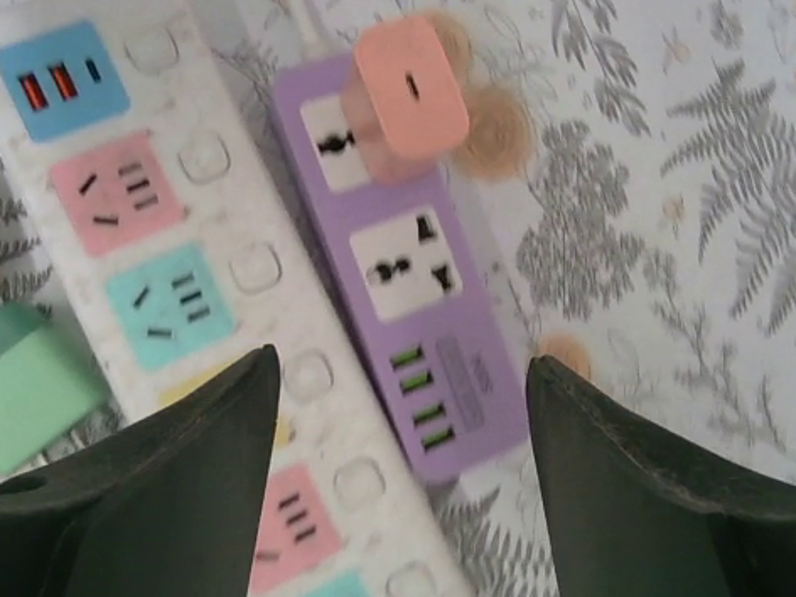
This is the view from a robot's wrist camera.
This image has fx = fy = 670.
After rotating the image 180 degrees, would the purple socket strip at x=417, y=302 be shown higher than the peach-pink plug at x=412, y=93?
Yes.
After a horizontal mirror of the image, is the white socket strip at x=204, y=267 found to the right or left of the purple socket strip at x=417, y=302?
Right.
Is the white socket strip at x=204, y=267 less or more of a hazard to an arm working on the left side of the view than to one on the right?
More.
